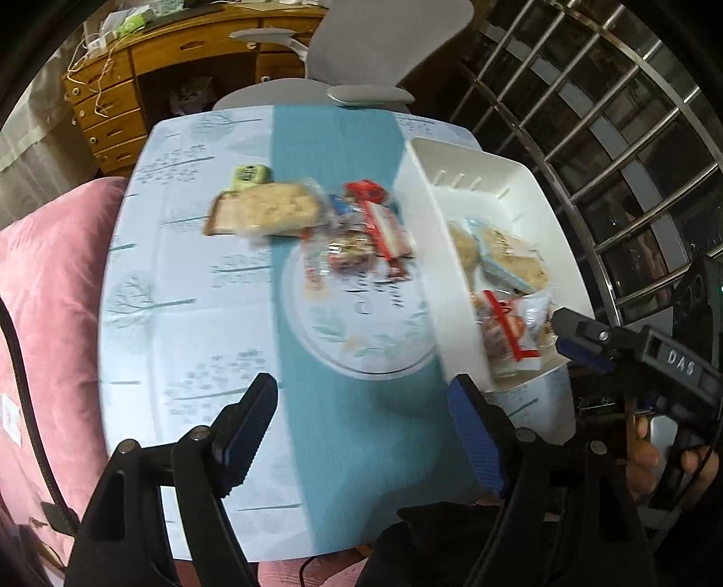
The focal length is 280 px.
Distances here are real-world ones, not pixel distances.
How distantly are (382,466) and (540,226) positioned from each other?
423mm

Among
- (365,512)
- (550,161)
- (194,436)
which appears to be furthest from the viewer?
(550,161)

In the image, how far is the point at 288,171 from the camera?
0.352 metres

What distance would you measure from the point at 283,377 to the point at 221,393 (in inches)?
2.67

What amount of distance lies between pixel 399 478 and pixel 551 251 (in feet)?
1.300

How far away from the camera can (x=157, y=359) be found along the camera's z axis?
9.30 inches

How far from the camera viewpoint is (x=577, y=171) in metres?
0.411

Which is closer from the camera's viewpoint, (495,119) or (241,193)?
(241,193)

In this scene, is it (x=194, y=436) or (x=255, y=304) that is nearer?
(x=194, y=436)

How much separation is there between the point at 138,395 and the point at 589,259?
2.492ft

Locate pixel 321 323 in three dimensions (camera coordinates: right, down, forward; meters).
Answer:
(-0.042, 0.018, 0.296)

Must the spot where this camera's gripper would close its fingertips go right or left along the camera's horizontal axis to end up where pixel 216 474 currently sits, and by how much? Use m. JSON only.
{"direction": "left", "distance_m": 0.042}

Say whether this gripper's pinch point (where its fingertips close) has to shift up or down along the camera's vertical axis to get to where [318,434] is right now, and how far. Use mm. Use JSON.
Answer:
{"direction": "down", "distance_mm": 93}

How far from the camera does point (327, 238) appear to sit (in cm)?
31.7

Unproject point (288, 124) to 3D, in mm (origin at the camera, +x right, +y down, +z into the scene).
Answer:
(-122, -306, 385)

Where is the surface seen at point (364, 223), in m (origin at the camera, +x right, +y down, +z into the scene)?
(0.004, -0.093, 0.302)

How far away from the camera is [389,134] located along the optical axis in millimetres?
435

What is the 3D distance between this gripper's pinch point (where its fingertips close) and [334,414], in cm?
16.0

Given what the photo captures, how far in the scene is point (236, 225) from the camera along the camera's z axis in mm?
295

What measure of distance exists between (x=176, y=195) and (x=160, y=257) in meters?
0.097

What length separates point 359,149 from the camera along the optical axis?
40.0 cm

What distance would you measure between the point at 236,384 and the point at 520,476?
0.261m

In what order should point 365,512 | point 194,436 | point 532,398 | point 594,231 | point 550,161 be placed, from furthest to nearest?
point 550,161
point 594,231
point 532,398
point 365,512
point 194,436

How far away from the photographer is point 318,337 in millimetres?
291

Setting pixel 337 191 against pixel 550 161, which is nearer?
pixel 337 191

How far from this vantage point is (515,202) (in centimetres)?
41.7

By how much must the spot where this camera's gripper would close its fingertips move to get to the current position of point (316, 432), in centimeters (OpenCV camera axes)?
(-4.4, 9.2, 12.8)
